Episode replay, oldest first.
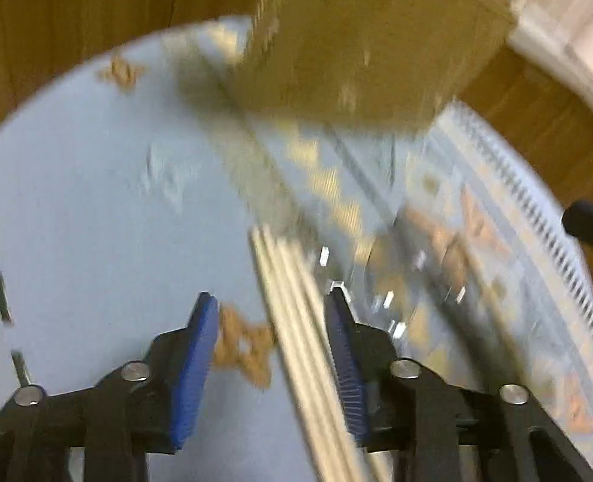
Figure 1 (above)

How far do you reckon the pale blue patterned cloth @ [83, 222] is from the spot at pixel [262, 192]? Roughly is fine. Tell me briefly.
Somewhere around 0.10 metres.

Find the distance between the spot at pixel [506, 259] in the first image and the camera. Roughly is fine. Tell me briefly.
Roughly 0.28 metres.

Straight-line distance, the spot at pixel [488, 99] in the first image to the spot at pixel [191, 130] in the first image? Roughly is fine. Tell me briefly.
Straight line: 0.76 metres.

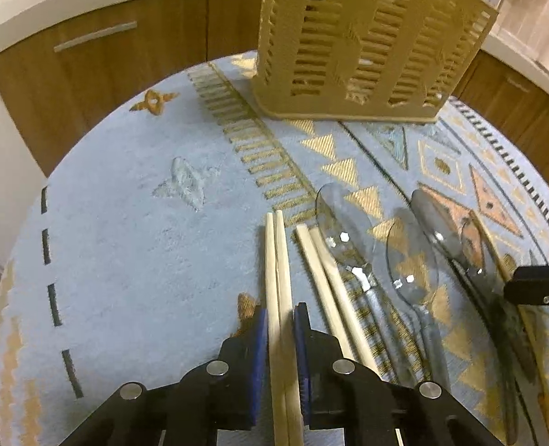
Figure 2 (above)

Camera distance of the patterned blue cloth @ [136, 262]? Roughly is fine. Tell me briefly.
Around 0.14 metres.

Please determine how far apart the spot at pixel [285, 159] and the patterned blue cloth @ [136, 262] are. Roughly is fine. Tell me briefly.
Roughly 0.11 metres in a straight line.

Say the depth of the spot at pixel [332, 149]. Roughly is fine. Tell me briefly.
Approximately 0.20 metres.

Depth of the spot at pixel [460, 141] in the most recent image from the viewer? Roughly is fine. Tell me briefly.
It's roughly 0.24 metres from the lens.

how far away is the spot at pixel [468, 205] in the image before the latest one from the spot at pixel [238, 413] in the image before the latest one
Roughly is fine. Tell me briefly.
Approximately 0.25 metres.

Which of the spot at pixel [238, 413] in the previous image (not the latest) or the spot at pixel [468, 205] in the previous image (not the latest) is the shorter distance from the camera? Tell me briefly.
Going with the spot at pixel [238, 413] in the previous image (not the latest).

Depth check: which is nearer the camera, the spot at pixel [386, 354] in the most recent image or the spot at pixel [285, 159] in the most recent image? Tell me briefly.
The spot at pixel [386, 354] in the most recent image is the nearer one.

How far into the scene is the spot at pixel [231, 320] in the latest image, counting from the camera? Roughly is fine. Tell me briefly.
It's about 0.13 metres away.

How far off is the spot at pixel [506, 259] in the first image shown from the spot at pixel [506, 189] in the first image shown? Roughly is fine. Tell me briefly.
Roughly 0.10 metres.

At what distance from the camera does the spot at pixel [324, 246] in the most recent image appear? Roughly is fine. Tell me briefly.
Around 0.15 metres.

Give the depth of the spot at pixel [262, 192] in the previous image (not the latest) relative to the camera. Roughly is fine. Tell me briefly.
About 0.22 metres.

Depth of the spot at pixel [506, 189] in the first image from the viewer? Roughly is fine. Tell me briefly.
About 0.34 metres.

